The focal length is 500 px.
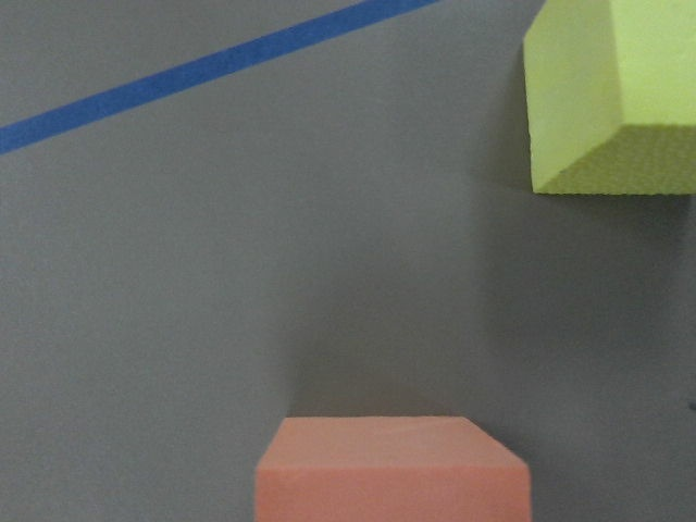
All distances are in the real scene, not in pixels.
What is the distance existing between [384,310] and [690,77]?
111mm

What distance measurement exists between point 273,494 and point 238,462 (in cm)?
6.8

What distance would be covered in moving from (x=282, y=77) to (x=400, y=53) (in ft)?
0.15

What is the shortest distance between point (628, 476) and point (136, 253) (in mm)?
190

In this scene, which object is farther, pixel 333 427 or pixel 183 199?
pixel 183 199

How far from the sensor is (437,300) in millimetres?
181

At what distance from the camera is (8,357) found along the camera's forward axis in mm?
176

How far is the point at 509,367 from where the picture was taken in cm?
17.8

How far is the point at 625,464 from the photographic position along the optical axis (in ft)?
0.57

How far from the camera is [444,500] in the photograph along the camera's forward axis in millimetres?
108

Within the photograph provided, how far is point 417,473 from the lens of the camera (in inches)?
4.35

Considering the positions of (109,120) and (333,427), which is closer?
(333,427)

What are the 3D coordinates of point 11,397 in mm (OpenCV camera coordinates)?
(-117, 47, 174)

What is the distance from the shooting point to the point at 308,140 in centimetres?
18.8

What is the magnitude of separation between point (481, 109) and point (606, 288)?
0.08 metres

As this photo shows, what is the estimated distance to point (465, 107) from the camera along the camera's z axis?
7.54 inches

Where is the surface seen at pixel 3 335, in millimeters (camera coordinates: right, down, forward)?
(-121, 25, 177)

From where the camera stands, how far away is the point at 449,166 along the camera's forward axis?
7.40 inches

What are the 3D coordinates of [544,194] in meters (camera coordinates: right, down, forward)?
(0.073, -0.026, 0.187)

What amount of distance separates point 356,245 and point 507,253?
5.5cm

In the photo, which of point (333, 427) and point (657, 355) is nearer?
point (333, 427)
